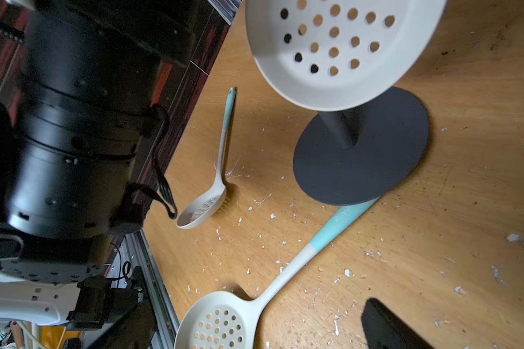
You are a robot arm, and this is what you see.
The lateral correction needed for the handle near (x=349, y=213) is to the right.
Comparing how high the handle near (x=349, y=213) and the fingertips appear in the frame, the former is higher.
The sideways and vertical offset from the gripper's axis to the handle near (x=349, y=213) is 9.8 centimetres right and 3.5 centimetres down.
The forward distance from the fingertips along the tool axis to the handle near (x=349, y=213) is 12.7 centimetres.
